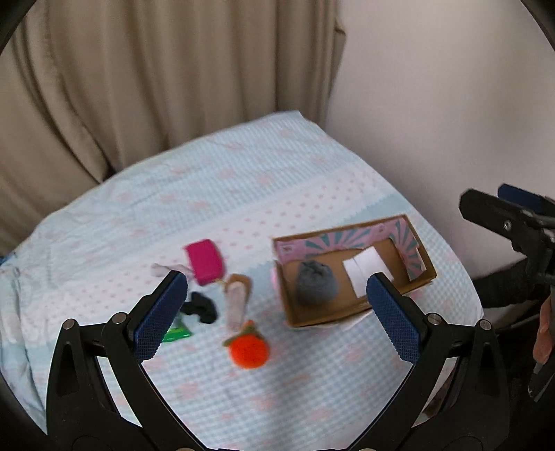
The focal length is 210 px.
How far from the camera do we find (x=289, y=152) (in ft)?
2.343

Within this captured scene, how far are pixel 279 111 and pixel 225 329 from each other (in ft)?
3.079

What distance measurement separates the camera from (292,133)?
2.509ft

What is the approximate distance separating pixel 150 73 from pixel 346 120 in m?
0.847

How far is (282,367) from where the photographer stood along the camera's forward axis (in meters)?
0.354

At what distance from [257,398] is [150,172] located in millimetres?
708

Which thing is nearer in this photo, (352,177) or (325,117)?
(352,177)

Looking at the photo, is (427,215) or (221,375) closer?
(221,375)

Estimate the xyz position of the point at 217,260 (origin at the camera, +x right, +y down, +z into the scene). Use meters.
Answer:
(-0.138, 0.103, 0.463)

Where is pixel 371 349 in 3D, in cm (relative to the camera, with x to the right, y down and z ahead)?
(20.0, 29.0, 36.2)

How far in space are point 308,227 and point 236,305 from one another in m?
0.270

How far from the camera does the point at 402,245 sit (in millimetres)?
453

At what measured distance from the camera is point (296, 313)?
0.411 metres

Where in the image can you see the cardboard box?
(347, 312)

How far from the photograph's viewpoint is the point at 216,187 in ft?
2.047

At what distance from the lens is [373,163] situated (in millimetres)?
881

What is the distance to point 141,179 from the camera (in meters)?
0.603

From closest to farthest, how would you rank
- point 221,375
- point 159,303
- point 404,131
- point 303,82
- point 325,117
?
point 159,303 → point 221,375 → point 404,131 → point 303,82 → point 325,117
